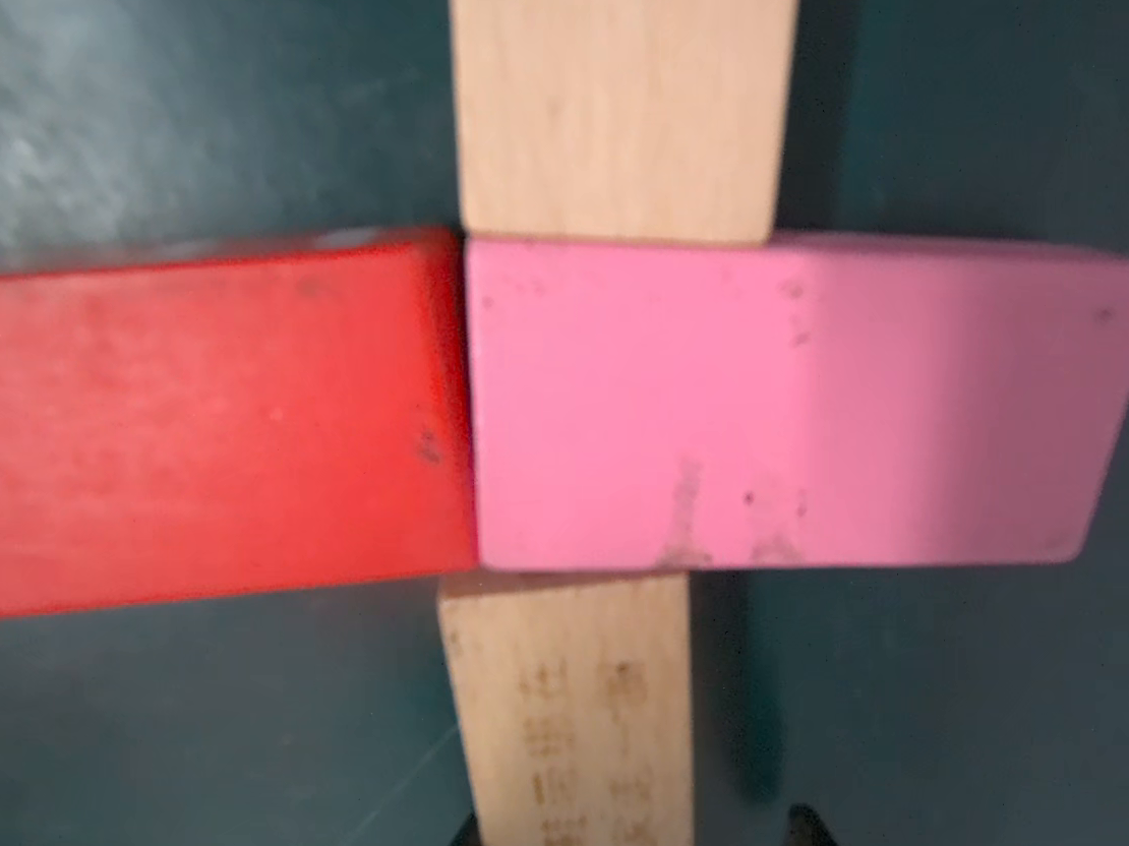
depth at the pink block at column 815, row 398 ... 6.2 centimeters
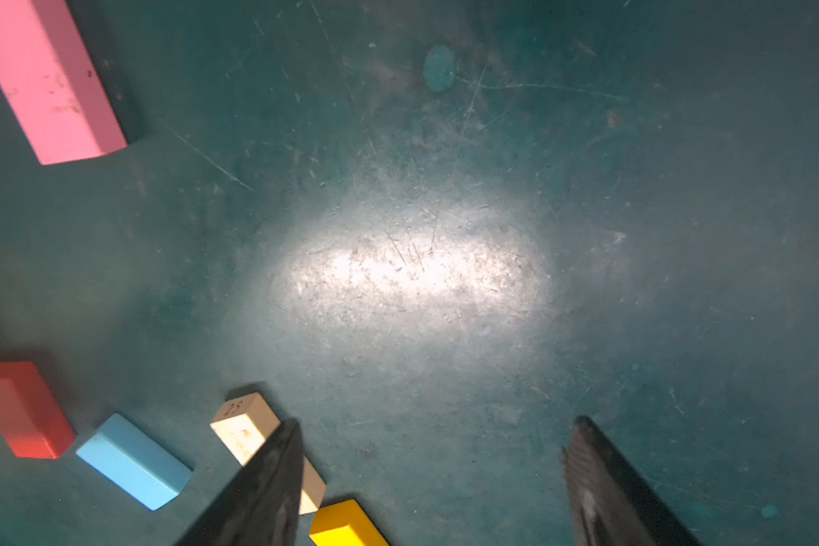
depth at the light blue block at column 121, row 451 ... 23.9 centimeters
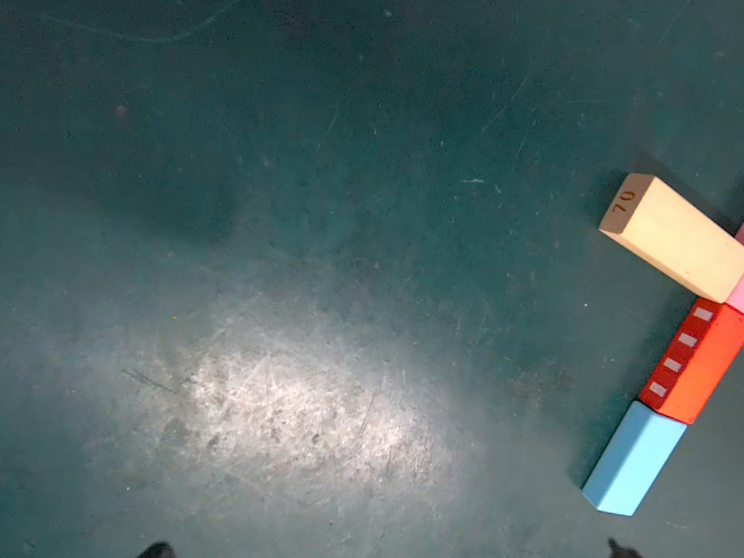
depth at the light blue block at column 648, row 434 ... 21.9 centimeters
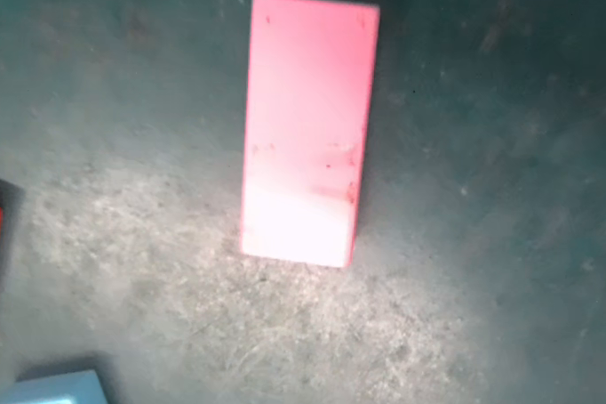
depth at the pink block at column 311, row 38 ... 13.7 centimeters
